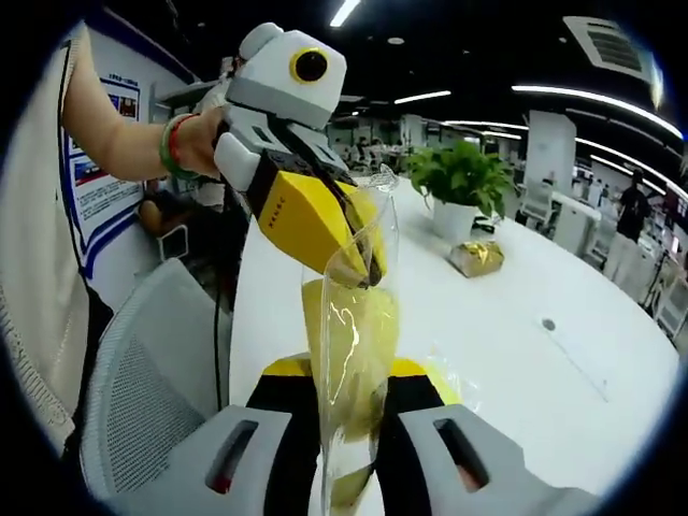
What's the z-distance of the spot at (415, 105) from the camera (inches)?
About 178.8 in.

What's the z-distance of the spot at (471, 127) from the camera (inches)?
About 163.5 in.

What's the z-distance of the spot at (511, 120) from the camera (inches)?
About 133.0 in.

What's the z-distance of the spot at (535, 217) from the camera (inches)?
About 89.2 in.

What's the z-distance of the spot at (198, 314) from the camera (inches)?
About 12.1 in.

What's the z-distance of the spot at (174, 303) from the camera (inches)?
About 10.3 in.

